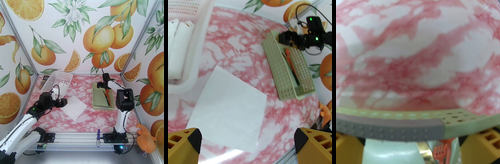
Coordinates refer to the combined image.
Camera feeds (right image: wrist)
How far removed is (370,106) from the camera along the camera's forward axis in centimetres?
13.3

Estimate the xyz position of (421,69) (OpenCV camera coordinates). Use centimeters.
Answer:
(0.4, -1.7, 13.8)

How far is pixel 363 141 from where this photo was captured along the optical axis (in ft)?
0.267

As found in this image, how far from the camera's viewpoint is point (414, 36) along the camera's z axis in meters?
0.136

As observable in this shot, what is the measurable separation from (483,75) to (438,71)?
0.080m

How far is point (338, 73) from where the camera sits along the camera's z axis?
0.127 meters

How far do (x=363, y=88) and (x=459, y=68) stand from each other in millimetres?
137

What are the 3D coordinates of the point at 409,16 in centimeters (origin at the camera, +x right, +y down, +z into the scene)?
(-1.1, -9.7, 13.4)

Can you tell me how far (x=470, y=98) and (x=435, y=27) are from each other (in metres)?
0.116

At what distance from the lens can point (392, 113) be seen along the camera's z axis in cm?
12.7

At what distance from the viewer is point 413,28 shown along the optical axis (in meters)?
0.135

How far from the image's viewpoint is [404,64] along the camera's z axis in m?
0.136

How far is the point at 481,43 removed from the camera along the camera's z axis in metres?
0.145

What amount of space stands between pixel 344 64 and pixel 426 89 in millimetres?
124
